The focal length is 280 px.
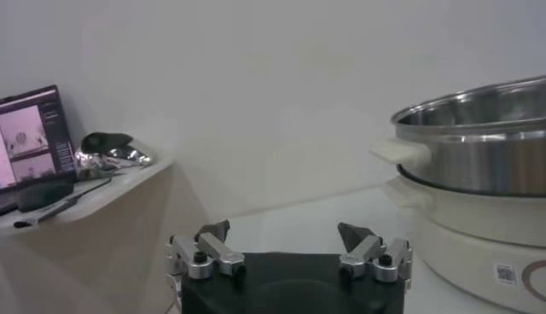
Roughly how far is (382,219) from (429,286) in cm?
19.8

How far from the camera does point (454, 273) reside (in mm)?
352

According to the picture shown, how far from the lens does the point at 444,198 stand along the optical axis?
32.4cm

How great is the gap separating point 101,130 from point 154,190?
0.21 metres

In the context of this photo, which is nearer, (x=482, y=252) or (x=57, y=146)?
(x=482, y=252)

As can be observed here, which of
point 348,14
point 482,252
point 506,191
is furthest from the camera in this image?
point 348,14

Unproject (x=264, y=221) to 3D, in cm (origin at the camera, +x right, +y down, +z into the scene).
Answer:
(-2.4, 16.1, 71.5)

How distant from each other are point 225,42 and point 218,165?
31.3cm

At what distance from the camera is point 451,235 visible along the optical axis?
0.34 metres

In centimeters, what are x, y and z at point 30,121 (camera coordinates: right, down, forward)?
(-64.0, -9.6, 72.8)

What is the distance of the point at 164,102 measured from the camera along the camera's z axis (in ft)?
2.39

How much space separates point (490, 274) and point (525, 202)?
3.99 inches

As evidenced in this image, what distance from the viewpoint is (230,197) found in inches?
30.69

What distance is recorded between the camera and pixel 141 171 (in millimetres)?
638

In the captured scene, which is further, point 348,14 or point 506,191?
point 348,14

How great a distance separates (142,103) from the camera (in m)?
0.73

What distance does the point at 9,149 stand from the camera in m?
0.74
